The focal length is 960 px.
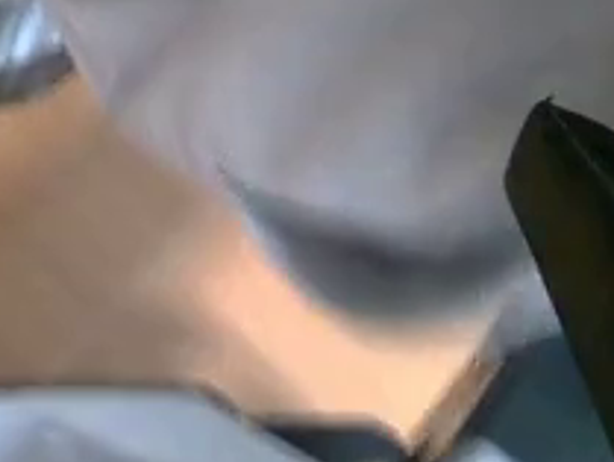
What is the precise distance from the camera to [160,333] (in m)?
0.87

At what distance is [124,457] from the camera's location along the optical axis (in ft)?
1.83

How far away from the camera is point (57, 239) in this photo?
0.85m

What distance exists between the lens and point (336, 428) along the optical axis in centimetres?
62.9

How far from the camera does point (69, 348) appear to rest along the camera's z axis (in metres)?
0.83

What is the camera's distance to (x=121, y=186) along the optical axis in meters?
0.90

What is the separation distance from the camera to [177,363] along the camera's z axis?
86.5 centimetres
